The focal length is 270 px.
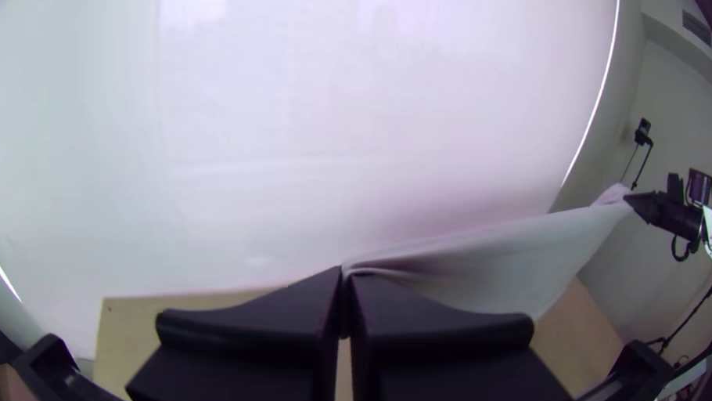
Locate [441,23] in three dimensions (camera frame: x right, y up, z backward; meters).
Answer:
(0.129, 0.260, -0.323)

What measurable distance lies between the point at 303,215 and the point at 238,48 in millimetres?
275

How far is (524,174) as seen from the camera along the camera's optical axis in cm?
66.0

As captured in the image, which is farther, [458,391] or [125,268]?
[125,268]

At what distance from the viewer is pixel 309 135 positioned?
35.7 cm

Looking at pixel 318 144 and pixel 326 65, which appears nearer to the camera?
pixel 326 65

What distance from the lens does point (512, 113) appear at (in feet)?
1.623

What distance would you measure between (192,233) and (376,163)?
1.035 feet

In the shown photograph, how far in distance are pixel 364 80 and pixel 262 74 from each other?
0.442ft

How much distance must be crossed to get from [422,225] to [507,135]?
28.7 centimetres

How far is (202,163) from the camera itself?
31.3 centimetres

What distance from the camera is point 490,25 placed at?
0.349m

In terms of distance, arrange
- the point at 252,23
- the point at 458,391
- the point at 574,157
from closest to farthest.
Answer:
the point at 458,391 → the point at 252,23 → the point at 574,157

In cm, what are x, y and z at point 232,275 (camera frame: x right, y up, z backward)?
(-22.6, -13.8, -44.9)

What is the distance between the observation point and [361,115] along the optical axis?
14.60 inches

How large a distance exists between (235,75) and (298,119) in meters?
0.102

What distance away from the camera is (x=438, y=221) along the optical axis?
60.0 cm

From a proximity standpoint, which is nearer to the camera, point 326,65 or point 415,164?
point 326,65

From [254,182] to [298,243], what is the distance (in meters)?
0.151

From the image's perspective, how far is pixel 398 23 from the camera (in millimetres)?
304

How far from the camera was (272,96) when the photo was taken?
305 mm

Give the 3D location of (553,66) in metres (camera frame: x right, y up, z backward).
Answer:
(0.479, 0.322, -0.459)

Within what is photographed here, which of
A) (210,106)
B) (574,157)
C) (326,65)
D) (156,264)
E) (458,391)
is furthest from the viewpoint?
(574,157)
